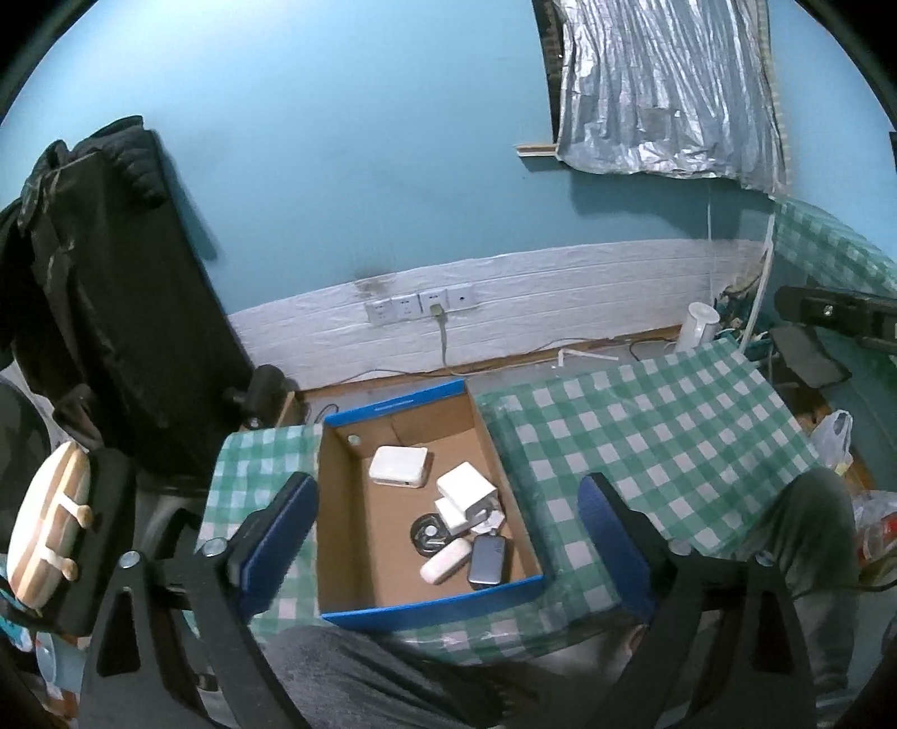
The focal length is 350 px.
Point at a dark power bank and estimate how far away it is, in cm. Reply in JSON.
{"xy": [490, 548], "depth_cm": 38.2}
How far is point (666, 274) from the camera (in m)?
1.04
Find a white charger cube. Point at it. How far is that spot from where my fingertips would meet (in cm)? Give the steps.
Where the fingertips would meet: at (445, 467), depth: about 13.1 cm
White charger cube: at (393, 464), depth: about 52.6 cm
Forward = object depth - fingertip depth = 52.6 - 13.1 = 39.5 cm
Right of the fingertips: about -8.2 cm
Down from the fingertips: about 10.2 cm
Distance = sqrt(forward^2 + right^2 + down^2) = sqrt(39.5^2 + (-8.2)^2 + 10.2^2) = 41.6 cm
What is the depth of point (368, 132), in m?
0.72
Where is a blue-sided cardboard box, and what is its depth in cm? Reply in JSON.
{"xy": [371, 588], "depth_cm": 39.4}
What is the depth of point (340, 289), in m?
1.02
